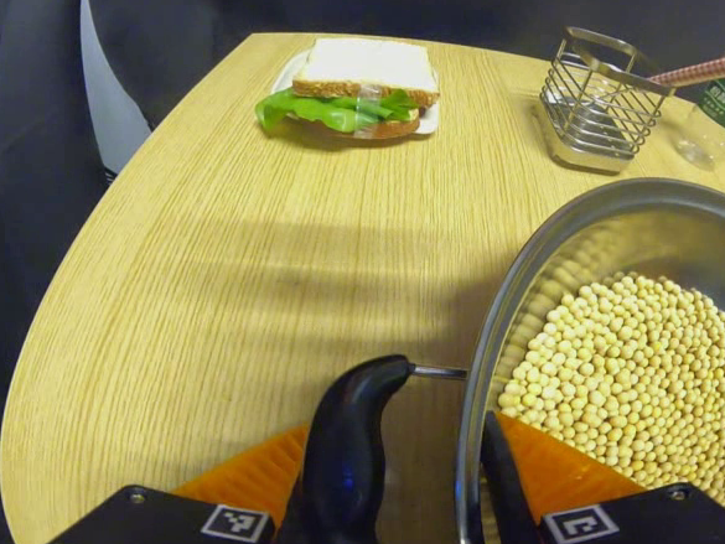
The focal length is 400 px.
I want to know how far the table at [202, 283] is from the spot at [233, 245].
Around 0.031 meters
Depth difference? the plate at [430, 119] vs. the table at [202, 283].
Around 0.066 meters
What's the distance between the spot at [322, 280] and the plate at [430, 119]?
Around 0.163 meters
